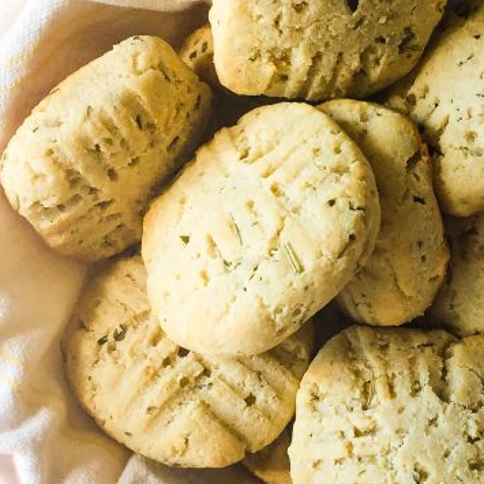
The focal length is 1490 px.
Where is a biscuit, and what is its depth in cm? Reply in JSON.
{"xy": [258, 231], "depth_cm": 38.0}
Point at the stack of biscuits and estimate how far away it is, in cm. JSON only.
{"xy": [338, 225], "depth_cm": 36.9}
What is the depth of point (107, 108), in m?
0.38
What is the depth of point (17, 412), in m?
0.39
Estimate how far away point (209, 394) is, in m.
0.41
